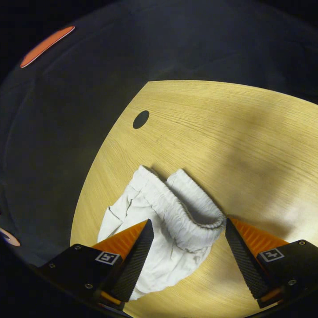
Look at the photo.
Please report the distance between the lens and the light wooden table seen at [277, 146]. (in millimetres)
132 mm
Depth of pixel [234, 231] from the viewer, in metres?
0.097 m
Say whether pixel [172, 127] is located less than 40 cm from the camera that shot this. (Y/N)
Y
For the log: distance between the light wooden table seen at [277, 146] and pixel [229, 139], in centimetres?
7.0 cm
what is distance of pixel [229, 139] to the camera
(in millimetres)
181 mm
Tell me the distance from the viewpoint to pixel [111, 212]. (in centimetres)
24.9 cm
